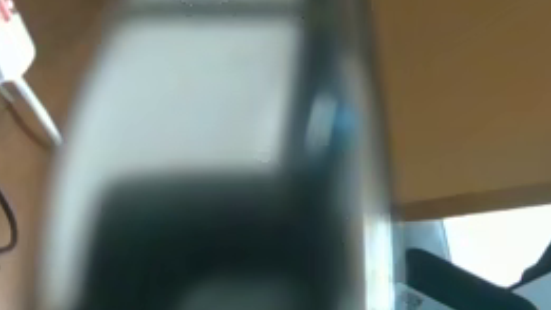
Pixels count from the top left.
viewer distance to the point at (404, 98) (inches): 35.2
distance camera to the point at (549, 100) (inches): 33.9
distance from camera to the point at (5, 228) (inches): 19.6
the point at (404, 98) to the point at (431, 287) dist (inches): 28.8
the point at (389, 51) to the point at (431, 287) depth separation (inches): 26.9
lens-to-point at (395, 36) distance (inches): 33.7
